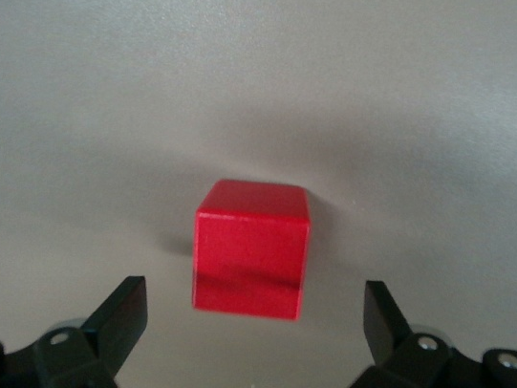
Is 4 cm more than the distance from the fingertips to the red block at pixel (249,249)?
yes

